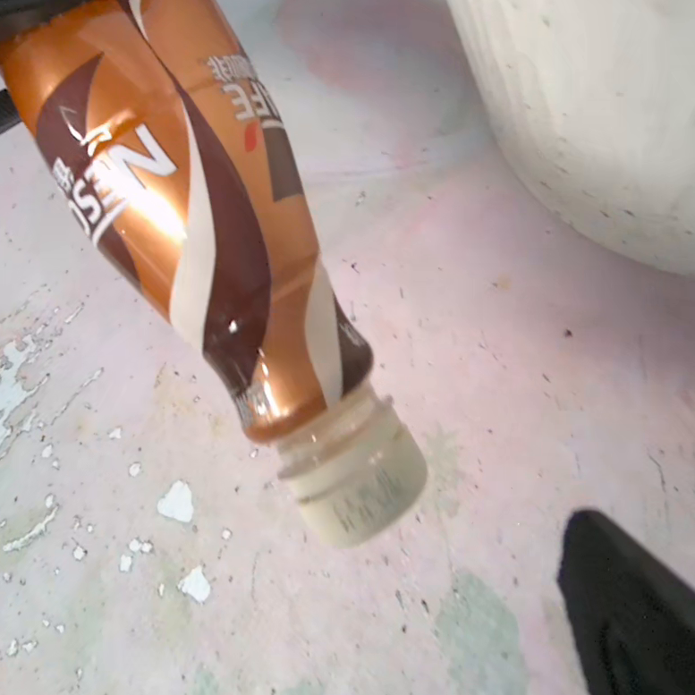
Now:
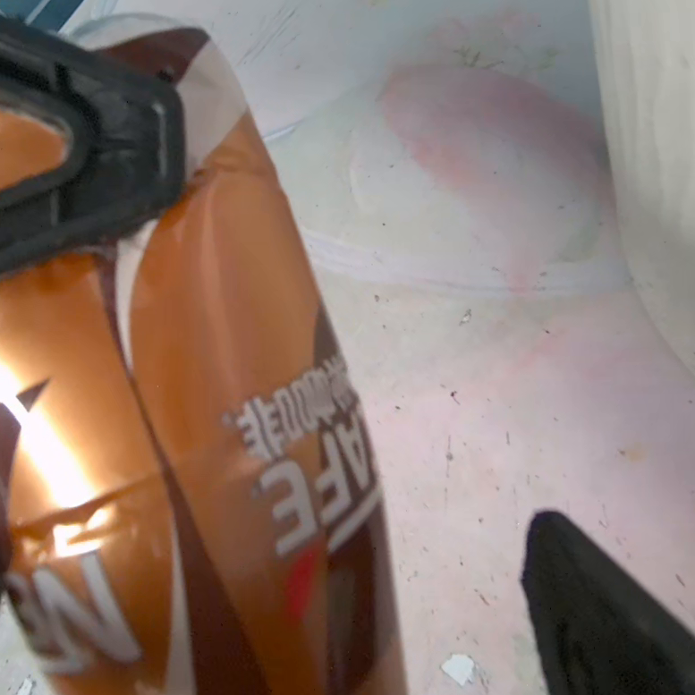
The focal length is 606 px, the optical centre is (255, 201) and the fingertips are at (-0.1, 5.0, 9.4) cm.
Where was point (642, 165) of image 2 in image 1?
[461, 5]
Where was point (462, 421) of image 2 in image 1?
[363, 287]
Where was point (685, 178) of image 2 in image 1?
out of view
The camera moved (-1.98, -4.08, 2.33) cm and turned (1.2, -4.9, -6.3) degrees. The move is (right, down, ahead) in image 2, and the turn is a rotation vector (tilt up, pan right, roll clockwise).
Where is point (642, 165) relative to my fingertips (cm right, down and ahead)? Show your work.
Same point in image 1: (461, 5)
Lens distortion: small, but non-square pixels can throw off triangulation
Depth ≈ 16.6 cm
Right of the camera = (x - centre x) × depth / focal length = (642 - 255) × 16.6 / 606 = 10.6 cm
Down from the camera = (y - centre y) × depth / focal length = (165 - 201) × 16.6 / 606 = -1.0 cm
From the fingertips = (right, down, depth) - fingertips = (10.6, -1.0, 16.6) - (-0.1, 5.0, 9.4) = (10.7, -6.0, 7.2) cm
Would the fingertips close on that exact spot? no
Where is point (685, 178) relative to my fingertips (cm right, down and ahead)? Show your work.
Same point in image 1: out of view, so can't triangulate
Depth ≈ 14.7 cm
Right of the camera = (x - centre x) × depth / focal length = (685 - 255) × 14.7 / 606 = 10.4 cm
Down from the camera = (y - centre y) × depth / focal length = (178 - 201) × 14.7 / 606 = -0.6 cm
From the fingertips = (right, down, depth) - fingertips = (10.4, -0.6, 14.7) - (-0.1, 5.0, 9.4) = (10.5, -5.6, 5.3) cm
Would the fingertips close on that exact spot? no
